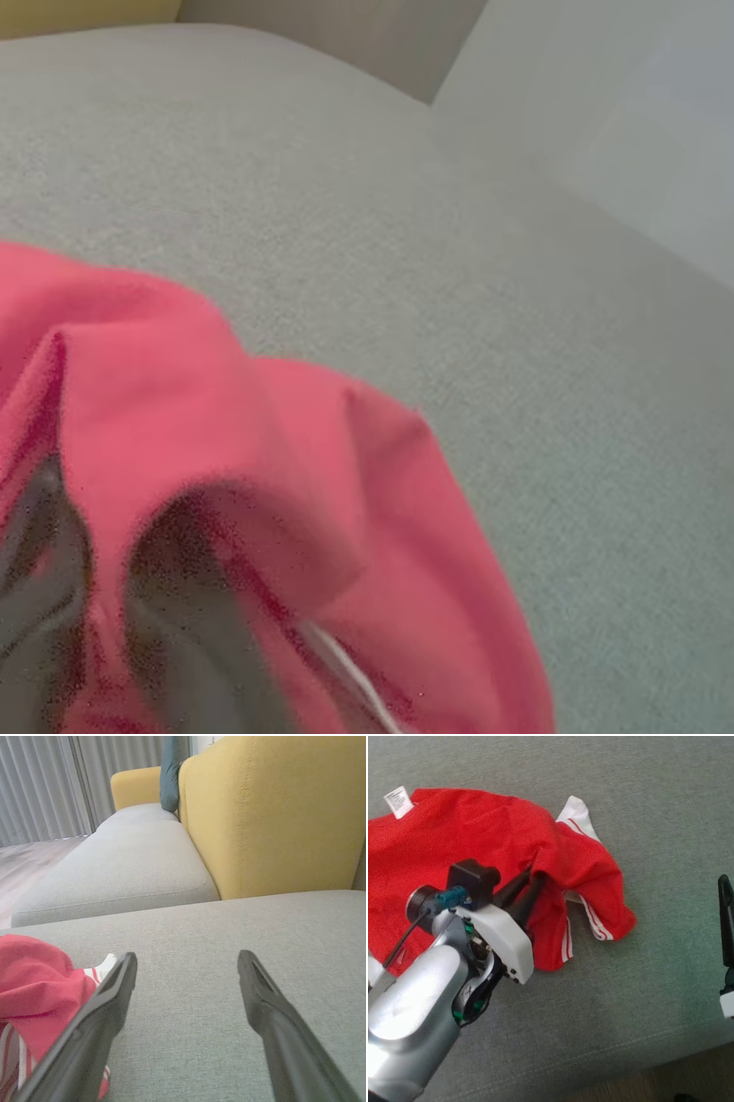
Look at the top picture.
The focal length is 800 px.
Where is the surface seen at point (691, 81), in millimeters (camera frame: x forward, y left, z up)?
(863, -285, 261)

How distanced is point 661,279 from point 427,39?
39.3 cm

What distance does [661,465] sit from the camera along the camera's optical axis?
0.365 m

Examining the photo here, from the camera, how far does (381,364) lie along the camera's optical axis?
316 mm

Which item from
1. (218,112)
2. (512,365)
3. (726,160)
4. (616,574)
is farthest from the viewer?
(726,160)

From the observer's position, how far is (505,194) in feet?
1.703

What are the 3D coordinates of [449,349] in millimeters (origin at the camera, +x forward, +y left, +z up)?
(353, -31, 7)

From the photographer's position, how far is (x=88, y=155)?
344mm

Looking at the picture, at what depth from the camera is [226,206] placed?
0.359 metres

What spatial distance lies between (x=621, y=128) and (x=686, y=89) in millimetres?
60

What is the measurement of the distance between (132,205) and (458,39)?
0.650 m

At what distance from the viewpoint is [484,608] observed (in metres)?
0.167

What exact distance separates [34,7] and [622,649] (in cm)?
53.7

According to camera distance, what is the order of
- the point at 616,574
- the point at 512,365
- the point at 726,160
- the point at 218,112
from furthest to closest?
the point at 726,160 > the point at 218,112 > the point at 512,365 > the point at 616,574

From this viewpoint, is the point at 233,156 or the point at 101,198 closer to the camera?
the point at 101,198

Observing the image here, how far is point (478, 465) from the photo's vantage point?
30.1 centimetres

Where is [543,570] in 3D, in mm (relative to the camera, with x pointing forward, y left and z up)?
(278, -53, -65)

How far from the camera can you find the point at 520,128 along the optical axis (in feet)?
3.047

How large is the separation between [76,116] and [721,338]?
0.359m

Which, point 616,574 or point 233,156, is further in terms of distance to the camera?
point 233,156

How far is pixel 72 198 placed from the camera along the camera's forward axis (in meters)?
0.305

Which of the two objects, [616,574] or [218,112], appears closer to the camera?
[616,574]

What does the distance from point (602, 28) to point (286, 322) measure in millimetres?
689
